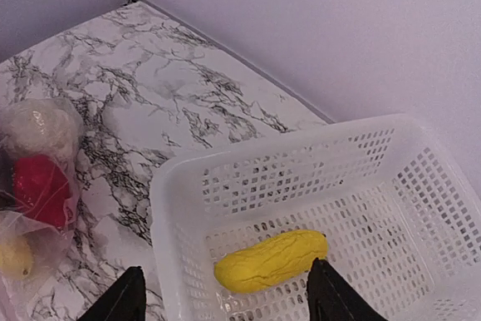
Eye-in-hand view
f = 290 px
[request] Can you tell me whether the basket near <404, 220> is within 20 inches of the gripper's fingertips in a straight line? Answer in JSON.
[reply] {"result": true}
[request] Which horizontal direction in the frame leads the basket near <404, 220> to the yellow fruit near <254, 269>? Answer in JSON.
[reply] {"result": "left"}
